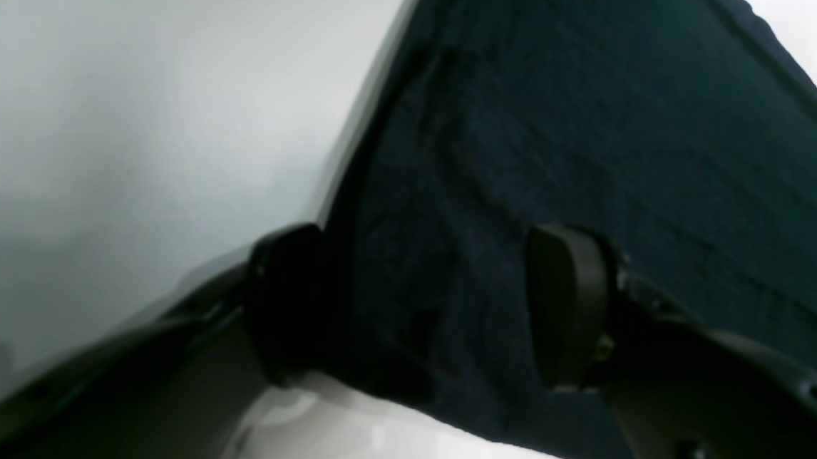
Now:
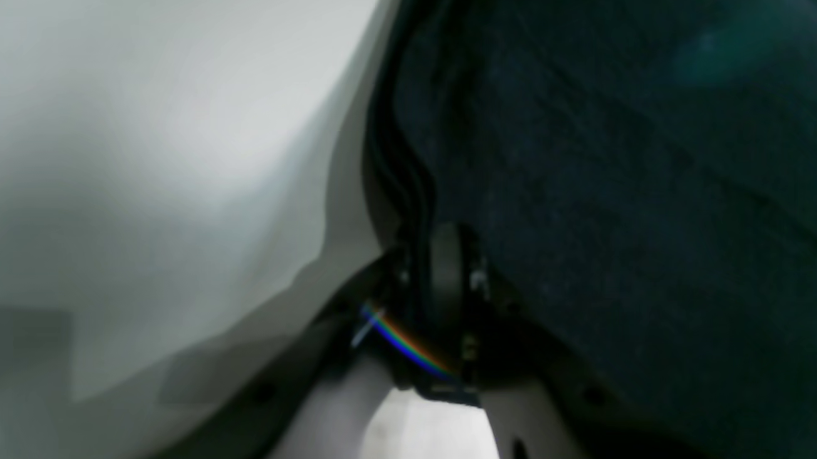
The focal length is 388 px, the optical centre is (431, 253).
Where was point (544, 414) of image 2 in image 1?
on the gripper
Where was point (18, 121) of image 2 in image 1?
out of view
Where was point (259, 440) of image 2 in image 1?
on the gripper
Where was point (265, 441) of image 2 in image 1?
on the gripper
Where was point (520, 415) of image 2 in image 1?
on the gripper
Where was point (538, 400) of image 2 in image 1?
on the gripper
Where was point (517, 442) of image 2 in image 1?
on the gripper
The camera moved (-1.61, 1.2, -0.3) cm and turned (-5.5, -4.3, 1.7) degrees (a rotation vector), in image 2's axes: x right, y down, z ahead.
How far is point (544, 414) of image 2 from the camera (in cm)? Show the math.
In image 1: it moves with the camera, so can't triangulate
Depth by eye: about 6.4 cm
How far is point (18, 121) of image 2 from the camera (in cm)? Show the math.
In image 1: out of view, so can't triangulate
Depth by eye: about 9.4 cm
